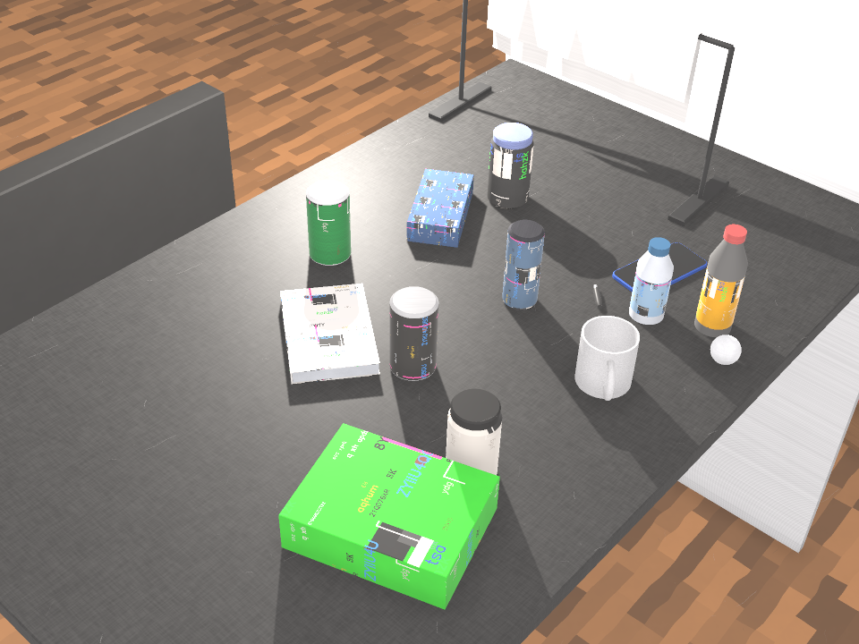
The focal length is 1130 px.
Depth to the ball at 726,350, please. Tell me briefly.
Close to 5.2ft.
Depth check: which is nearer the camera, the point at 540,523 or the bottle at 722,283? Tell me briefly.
The point at 540,523 is closer.
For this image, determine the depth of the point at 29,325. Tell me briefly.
Maybe 5.4ft.
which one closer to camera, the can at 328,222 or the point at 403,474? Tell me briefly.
The point at 403,474 is nearer.
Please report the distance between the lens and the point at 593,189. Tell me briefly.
It's 6.4ft away.
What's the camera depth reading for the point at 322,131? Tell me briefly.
12.2ft or so.
